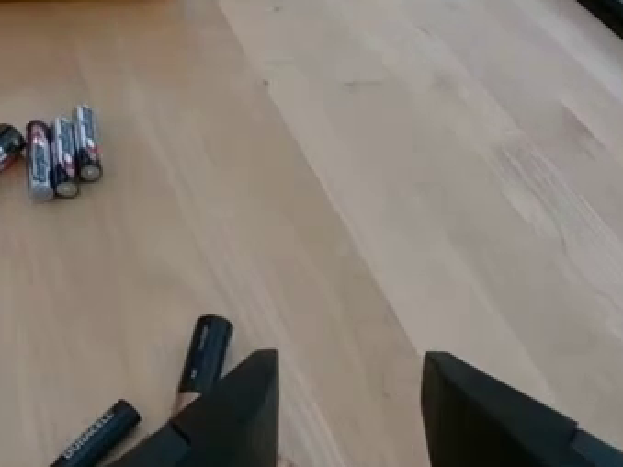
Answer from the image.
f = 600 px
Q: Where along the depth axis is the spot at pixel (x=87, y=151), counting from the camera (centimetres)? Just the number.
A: 26.2
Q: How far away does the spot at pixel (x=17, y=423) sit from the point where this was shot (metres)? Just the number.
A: 0.185
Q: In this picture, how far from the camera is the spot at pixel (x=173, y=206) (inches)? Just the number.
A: 10.3
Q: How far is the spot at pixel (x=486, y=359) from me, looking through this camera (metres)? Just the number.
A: 0.238
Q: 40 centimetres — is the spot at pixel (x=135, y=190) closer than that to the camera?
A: yes
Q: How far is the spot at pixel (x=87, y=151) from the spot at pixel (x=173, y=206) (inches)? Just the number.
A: 1.8
